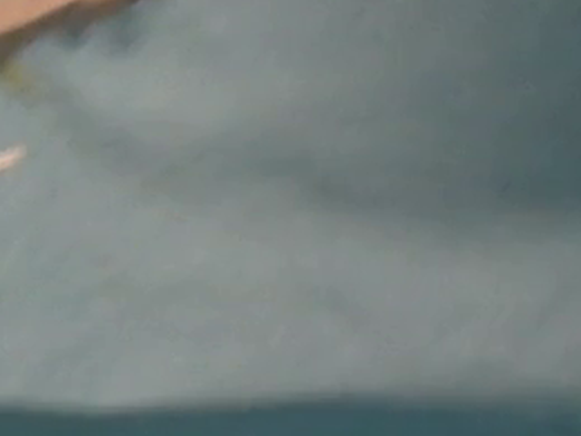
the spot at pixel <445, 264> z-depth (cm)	14.8
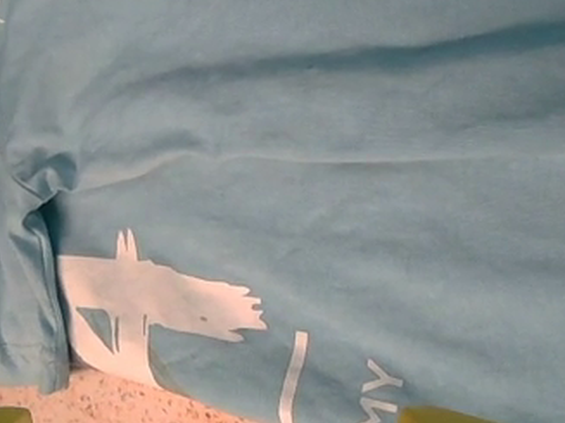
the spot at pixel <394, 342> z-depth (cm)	21.5
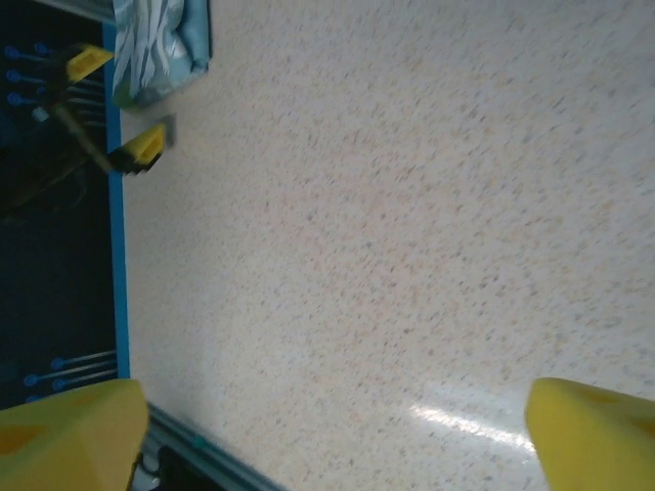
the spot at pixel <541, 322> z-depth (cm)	23.9
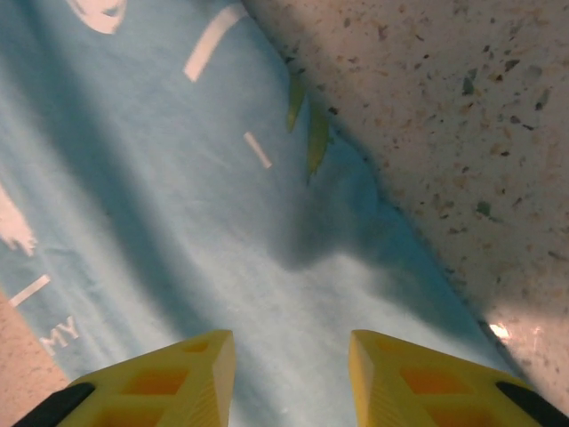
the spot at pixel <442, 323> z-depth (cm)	10.5
